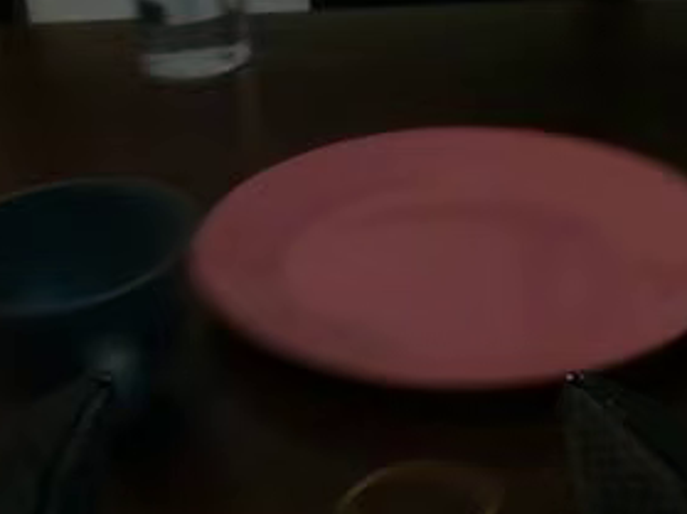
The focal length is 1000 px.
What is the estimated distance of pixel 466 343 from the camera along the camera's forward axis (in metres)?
0.376

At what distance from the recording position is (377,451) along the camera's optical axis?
33.9 cm

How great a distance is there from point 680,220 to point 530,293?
7.7 cm

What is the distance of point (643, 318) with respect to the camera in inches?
14.94

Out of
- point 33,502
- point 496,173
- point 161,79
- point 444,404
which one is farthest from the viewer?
point 161,79

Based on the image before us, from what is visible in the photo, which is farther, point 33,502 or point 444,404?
point 444,404

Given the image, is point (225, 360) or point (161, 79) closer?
point (225, 360)

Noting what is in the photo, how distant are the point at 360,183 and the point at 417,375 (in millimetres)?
166

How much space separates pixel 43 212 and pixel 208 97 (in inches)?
11.13

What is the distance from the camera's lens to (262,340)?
370 mm

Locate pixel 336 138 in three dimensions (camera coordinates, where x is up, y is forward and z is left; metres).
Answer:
(0.067, 0.574, 0.005)

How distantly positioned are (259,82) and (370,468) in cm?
39.5

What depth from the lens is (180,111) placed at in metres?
0.639

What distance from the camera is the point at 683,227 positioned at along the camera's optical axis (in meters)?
0.430

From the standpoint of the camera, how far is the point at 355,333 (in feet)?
1.259

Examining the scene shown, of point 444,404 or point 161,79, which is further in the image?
point 161,79

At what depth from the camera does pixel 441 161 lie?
50.4 cm

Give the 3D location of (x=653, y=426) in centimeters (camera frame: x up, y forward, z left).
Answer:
(-1.5, 9.4, -2.8)

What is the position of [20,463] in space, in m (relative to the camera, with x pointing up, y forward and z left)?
(-0.017, 0.082, 0.027)

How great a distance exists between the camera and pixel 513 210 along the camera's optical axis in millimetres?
471

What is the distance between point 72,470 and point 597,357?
0.295 meters

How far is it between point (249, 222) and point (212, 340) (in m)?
0.077

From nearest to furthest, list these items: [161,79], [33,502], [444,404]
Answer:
1. [33,502]
2. [444,404]
3. [161,79]
